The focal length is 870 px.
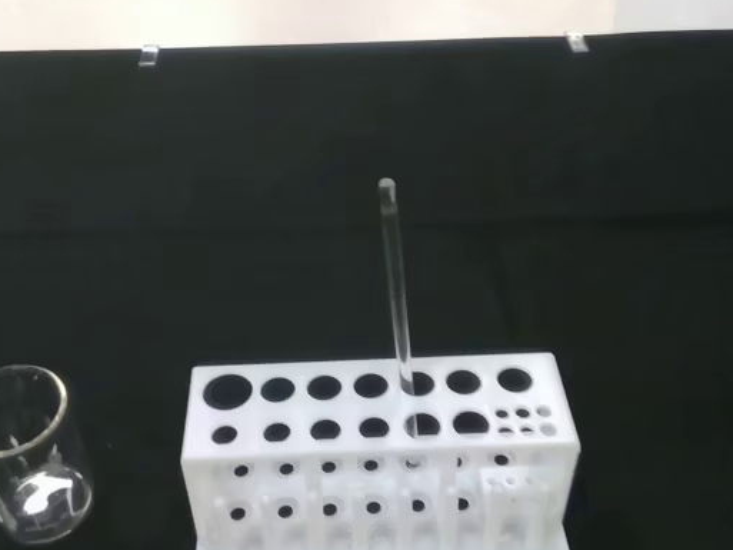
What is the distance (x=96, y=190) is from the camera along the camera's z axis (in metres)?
0.83

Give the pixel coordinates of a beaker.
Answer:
(19, 453)

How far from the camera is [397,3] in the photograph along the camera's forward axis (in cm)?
241.8

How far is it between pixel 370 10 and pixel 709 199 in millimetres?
1718

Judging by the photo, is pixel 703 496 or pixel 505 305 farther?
pixel 505 305

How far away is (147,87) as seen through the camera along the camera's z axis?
38.04 inches

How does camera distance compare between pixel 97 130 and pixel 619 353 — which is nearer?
pixel 619 353

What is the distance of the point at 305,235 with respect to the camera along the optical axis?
2.560 ft

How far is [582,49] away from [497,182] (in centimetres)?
28.9

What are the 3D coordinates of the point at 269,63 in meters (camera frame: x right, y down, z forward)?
(-0.112, -0.245, 1.007)

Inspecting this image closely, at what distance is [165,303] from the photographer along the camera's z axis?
0.71 meters

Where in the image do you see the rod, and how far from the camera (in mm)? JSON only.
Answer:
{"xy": [396, 306], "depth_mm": 478}

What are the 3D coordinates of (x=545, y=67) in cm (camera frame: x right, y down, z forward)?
(20.3, -23.6, 100.0)

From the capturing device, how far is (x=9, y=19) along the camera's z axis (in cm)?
232.0

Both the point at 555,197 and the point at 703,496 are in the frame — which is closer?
the point at 703,496

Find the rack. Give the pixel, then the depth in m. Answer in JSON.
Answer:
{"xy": [373, 473], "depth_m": 0.533}

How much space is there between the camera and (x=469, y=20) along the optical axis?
2345 mm

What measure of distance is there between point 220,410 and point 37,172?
44.0 cm

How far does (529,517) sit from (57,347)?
377 millimetres

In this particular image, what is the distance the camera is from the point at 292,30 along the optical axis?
229.7 centimetres
